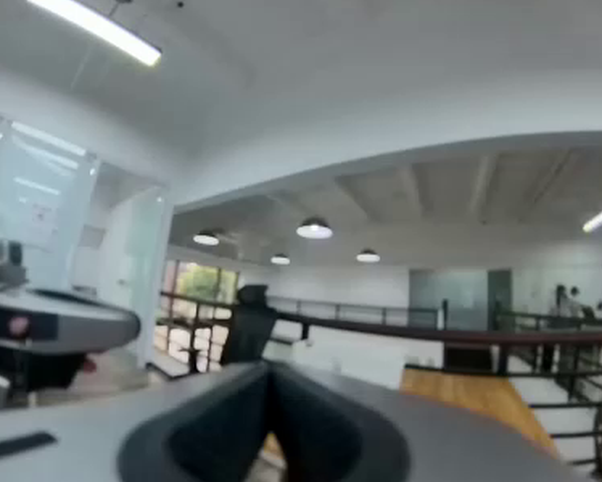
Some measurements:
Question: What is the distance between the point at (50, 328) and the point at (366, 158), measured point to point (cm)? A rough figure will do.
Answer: 192 cm

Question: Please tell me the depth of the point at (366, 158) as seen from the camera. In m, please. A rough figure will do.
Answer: 1.77 m

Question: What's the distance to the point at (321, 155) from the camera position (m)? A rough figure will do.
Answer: 1.98 m

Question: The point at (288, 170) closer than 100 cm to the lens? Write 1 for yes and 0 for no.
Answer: 0

